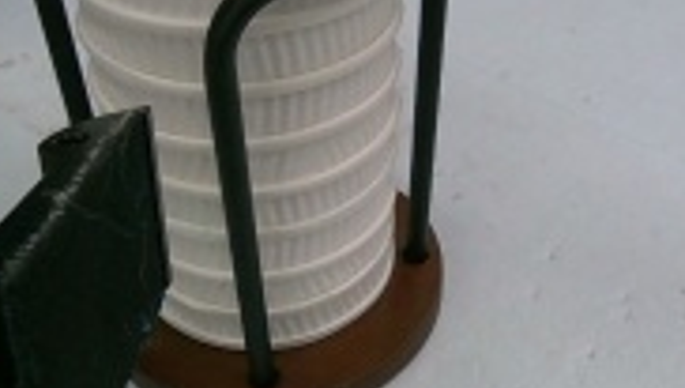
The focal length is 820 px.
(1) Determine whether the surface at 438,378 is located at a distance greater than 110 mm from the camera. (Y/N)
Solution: Y
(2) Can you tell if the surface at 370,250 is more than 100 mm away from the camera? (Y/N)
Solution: Y
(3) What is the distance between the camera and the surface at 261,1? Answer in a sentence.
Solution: The camera sees the surface at 261,1 at a depth of 151 mm.
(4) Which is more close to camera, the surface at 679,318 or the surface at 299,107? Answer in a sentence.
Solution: Measured from the camera, the closer of the surface at 679,318 and the surface at 299,107 is the surface at 299,107.
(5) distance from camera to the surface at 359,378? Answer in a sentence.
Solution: The estimated depth of the surface at 359,378 from the camera is 222 mm.
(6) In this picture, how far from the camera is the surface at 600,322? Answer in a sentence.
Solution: Seen from the camera, the surface at 600,322 lies at a depth of 248 mm.
